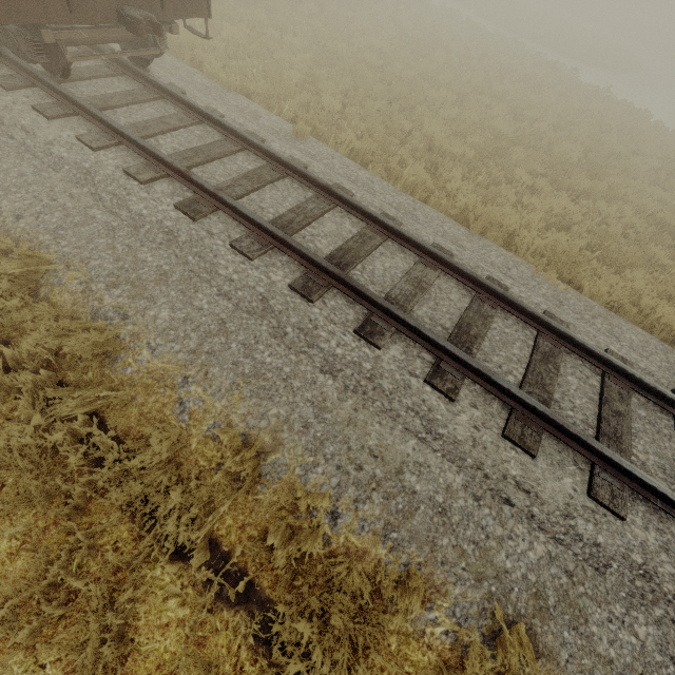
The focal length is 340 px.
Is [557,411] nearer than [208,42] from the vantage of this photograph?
Yes

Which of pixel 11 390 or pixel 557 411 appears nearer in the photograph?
pixel 11 390

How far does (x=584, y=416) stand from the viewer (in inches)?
162

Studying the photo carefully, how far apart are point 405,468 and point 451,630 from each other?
1.31 meters

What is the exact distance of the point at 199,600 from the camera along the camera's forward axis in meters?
2.84

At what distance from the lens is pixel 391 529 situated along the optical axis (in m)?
3.05

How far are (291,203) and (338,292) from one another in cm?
190

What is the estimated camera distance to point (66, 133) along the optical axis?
4.93 metres

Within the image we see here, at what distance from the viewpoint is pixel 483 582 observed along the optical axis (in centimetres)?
294

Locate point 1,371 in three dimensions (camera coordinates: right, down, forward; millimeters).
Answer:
(-3324, 339, 3340)

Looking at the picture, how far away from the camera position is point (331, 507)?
3.12m

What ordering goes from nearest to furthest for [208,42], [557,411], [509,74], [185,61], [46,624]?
[46,624] < [557,411] < [185,61] < [208,42] < [509,74]

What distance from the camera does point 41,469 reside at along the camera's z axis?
9.26 ft

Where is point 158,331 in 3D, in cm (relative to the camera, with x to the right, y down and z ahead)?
(-193, -6, 364)

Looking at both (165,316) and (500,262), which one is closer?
(165,316)

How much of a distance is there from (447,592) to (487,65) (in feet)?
65.7

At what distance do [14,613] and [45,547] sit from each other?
422mm

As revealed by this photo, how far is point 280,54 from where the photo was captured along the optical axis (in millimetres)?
9906

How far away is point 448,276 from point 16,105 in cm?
695

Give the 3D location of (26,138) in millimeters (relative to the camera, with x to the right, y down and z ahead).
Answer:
(-4415, -2826, 4797)

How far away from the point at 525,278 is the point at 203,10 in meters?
7.28

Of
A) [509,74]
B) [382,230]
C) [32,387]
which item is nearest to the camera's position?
[32,387]

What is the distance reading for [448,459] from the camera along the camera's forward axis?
3510 mm
